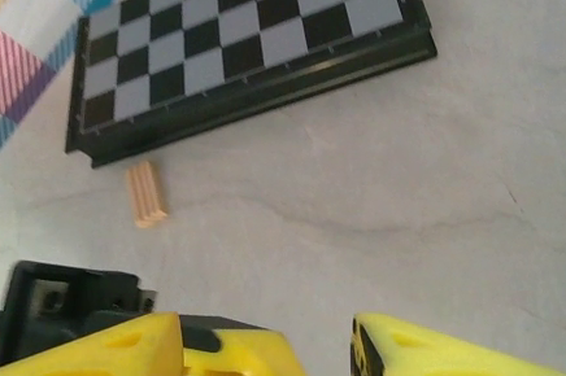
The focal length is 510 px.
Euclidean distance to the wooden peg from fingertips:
39.3 cm
